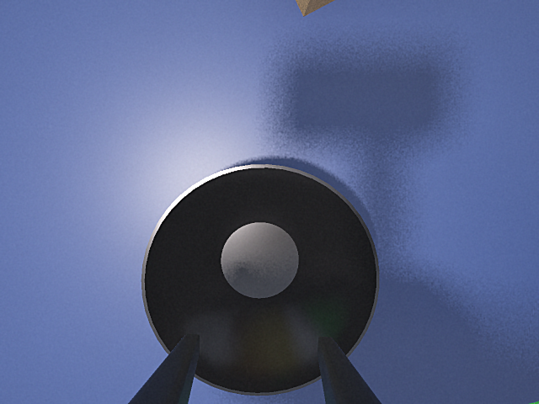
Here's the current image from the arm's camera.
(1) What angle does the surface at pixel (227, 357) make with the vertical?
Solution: about 36 deg
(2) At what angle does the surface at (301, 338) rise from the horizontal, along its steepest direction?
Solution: about 52 deg
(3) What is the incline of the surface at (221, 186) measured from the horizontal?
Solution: about 57 deg
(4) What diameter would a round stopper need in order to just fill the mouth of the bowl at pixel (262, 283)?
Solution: about 112 mm
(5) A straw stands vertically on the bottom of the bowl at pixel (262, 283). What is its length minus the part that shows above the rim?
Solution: about 43 mm
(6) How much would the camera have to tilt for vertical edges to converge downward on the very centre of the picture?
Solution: about 7 deg
